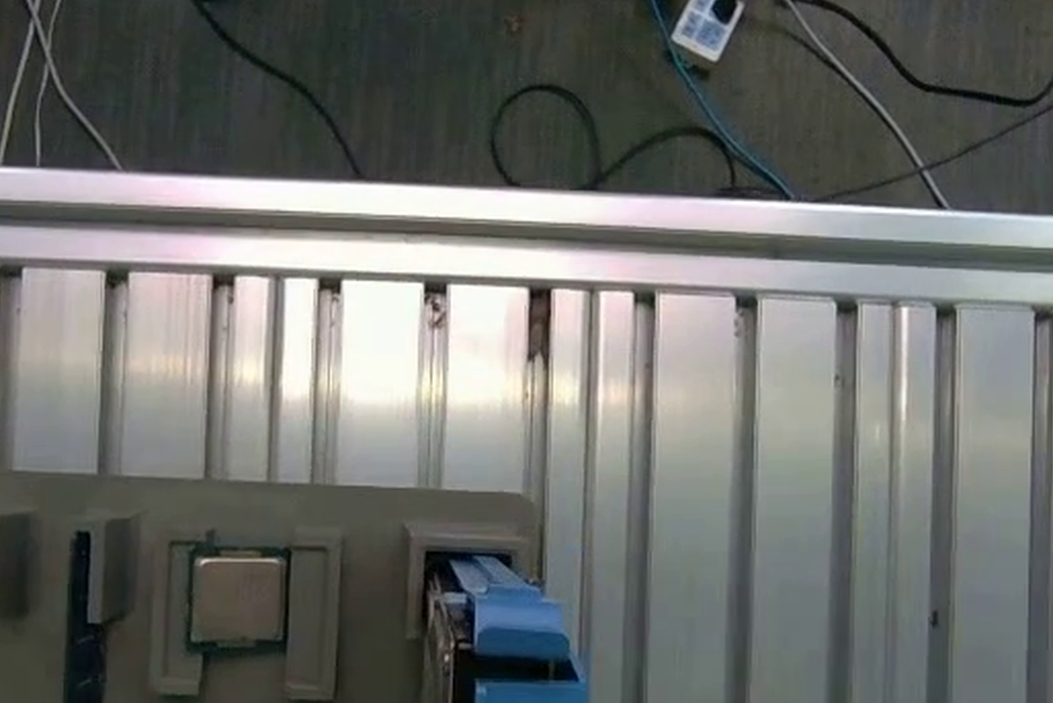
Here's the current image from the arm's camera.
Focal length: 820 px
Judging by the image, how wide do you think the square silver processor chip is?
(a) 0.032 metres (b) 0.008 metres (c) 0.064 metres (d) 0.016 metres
(a)
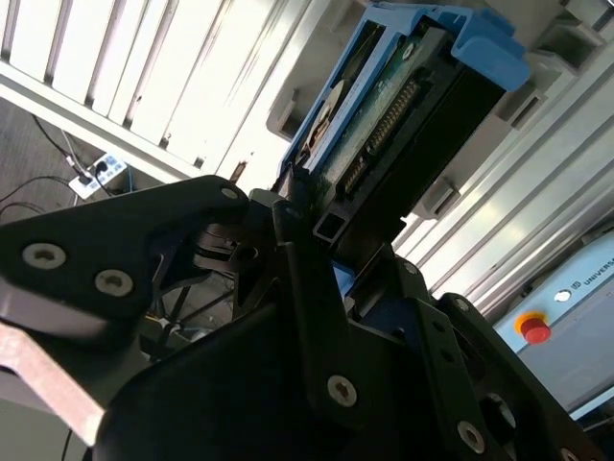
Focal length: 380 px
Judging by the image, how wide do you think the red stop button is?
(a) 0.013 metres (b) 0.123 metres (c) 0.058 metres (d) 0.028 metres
(d)
